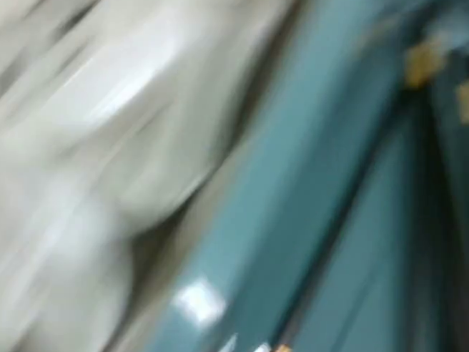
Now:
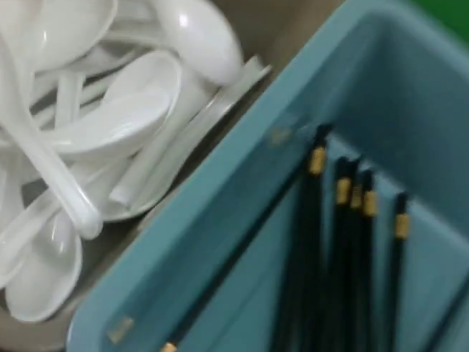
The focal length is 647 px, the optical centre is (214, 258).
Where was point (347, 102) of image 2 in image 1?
out of view
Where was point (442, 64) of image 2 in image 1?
out of view
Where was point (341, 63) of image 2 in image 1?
out of view
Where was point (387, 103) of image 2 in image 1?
out of view
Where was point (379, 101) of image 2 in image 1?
out of view
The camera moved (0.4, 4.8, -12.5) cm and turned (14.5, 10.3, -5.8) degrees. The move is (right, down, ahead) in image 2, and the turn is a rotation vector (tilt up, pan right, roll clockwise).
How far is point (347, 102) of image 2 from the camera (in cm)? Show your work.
Same point in image 1: out of view, so can't triangulate
Depth ~ 43.8 cm
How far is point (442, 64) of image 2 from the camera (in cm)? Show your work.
Same point in image 1: out of view, so can't triangulate
Depth ~ 38.6 cm
